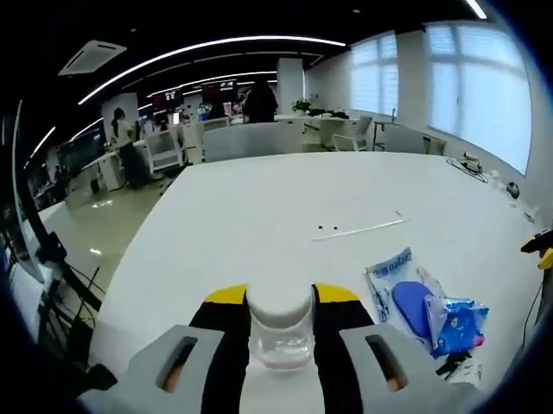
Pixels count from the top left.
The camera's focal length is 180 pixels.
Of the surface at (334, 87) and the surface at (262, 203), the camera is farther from the surface at (334, 87).
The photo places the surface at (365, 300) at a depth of 23.0 centimeters.
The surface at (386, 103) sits 258.9 centimeters from the camera.
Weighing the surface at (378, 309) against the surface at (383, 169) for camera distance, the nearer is the surface at (378, 309).
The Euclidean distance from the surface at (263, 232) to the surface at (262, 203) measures 12.2 centimeters.
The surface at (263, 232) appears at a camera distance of 38.6 centimeters.
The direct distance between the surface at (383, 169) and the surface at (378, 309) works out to 64.6 centimeters.
